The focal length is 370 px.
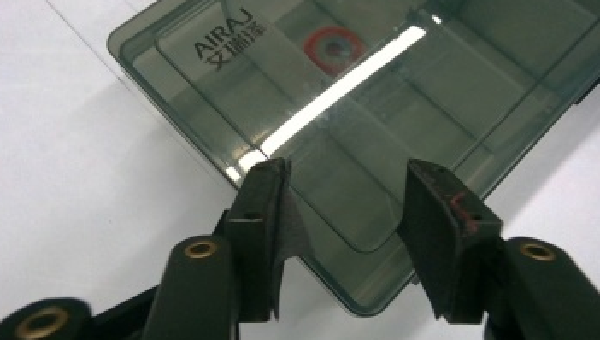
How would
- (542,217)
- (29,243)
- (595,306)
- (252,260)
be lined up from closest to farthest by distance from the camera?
(595,306), (252,260), (29,243), (542,217)

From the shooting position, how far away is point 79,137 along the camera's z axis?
0.181m

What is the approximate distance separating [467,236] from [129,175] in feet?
0.508

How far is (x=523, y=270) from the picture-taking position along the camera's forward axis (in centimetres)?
6.3

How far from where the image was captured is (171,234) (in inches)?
6.58

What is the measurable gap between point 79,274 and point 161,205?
43 millimetres

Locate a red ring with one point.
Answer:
[334,48]

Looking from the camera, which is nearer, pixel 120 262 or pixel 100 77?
pixel 120 262

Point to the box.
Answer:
(424, 77)

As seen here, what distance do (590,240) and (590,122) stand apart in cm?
7.8

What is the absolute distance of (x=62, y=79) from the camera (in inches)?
7.79

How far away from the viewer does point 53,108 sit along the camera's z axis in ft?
0.611

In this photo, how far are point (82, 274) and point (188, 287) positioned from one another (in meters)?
0.111

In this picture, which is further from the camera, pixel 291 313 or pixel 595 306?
pixel 291 313

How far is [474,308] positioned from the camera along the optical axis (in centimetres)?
7.9

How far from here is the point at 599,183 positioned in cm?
22.6

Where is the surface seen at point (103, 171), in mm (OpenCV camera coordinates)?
(-92, 1, 175)

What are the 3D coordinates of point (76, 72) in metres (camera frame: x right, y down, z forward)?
(-0.121, -0.053, 0.203)

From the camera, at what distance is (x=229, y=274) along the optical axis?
0.212 ft
